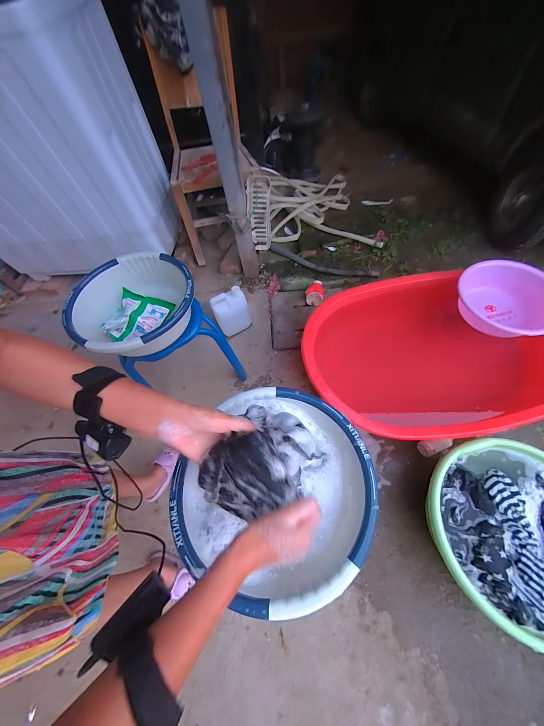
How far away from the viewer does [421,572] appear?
2.608ft

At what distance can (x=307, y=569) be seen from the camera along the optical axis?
0.428 meters

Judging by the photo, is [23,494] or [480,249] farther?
[480,249]

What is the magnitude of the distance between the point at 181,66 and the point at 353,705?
2.378 metres

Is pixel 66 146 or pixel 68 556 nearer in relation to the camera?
pixel 68 556

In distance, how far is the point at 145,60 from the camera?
1.139 metres

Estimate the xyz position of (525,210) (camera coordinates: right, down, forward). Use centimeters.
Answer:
(122.2, -73.4, 120.4)

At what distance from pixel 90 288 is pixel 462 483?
129.2cm

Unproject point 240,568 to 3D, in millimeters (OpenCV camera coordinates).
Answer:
(-35, 227, 275)

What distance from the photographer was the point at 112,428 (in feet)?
1.014

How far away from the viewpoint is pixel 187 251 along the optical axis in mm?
1490

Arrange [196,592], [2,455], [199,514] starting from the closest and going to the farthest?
[196,592] < [199,514] < [2,455]

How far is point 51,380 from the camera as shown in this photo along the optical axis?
28.1 cm

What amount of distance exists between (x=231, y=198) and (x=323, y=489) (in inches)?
45.59

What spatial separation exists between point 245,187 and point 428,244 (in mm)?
1025

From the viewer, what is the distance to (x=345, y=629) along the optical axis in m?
0.742

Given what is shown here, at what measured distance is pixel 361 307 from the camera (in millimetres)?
1081

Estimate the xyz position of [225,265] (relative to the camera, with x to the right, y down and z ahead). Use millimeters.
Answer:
(-267, -565, 1444)

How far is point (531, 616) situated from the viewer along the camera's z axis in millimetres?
619

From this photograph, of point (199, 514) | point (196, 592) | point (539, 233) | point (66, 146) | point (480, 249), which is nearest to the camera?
point (196, 592)

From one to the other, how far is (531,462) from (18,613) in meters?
1.277

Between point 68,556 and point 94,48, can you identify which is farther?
point 94,48

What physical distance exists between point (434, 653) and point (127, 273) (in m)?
1.449
